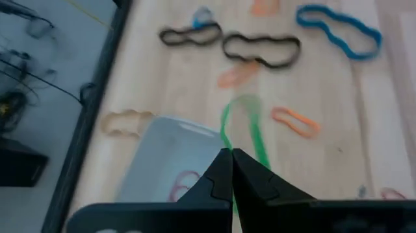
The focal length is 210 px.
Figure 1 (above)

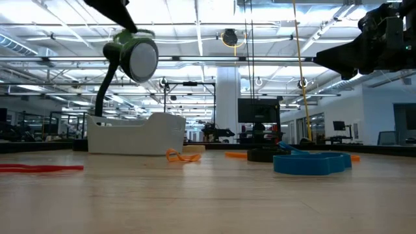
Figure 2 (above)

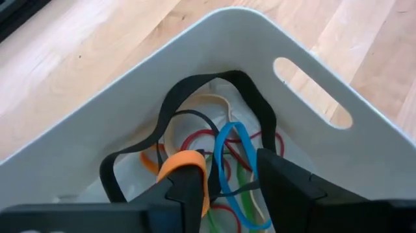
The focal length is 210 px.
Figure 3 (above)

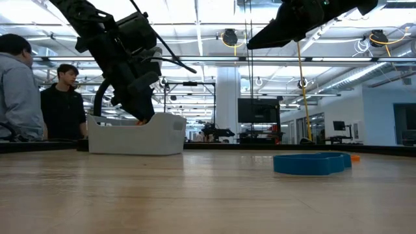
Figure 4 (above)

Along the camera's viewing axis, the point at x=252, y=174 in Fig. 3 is 16.7cm out.
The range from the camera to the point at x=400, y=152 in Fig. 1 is 26.6cm.
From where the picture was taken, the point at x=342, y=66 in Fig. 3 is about 19.8cm away.
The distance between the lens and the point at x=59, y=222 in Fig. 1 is 37.9cm.
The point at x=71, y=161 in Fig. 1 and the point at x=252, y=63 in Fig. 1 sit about 39.5cm from each other.
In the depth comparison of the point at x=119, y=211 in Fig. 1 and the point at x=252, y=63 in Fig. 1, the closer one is the point at x=119, y=211 in Fig. 1.
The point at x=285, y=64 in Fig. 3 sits 19.8cm from the camera.
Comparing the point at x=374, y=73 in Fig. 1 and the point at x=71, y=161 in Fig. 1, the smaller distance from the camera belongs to the point at x=374, y=73 in Fig. 1.
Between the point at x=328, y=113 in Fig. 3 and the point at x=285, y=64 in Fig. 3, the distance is 5.9cm.
